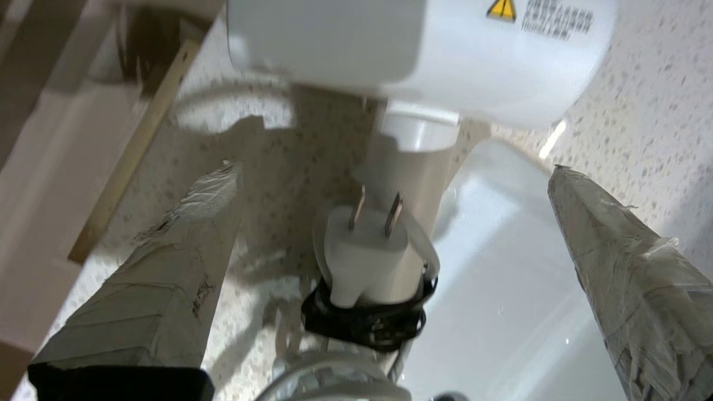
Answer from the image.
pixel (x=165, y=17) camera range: 62.2 centimeters.
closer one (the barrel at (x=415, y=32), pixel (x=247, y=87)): The barrel at (x=415, y=32).
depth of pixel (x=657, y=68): 21.1 centimeters.
